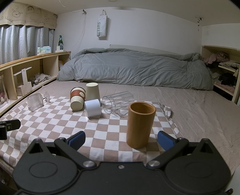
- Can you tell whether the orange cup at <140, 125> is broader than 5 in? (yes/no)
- no
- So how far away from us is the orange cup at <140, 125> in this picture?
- 0.265 m
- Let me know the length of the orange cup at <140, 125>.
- 0.136 m
